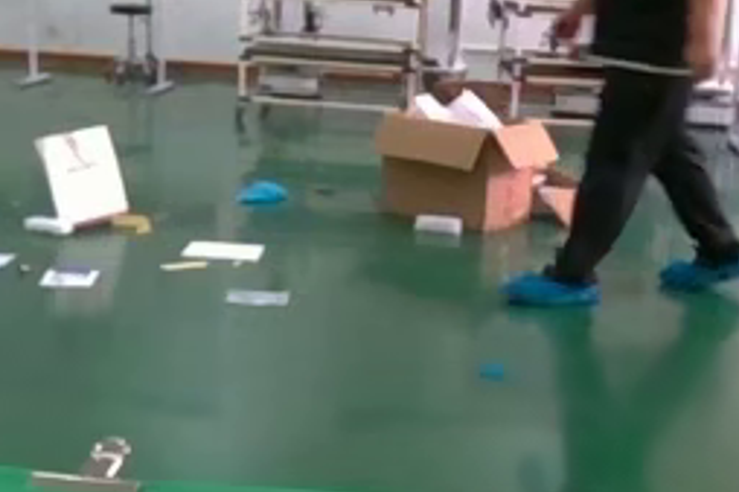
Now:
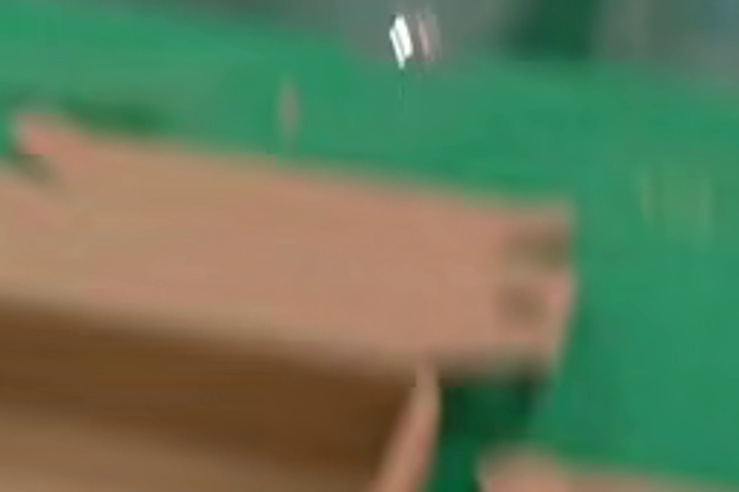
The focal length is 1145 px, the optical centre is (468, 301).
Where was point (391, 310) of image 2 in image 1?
out of view
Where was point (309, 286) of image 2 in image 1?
out of view
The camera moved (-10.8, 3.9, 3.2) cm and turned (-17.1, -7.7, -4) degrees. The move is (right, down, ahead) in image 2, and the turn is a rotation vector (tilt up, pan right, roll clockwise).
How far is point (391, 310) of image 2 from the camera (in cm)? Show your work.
Same point in image 1: out of view, so can't triangulate
Depth ≈ 45.8 cm
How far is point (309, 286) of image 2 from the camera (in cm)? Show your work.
Same point in image 1: out of view, so can't triangulate
Depth ≈ 47.8 cm
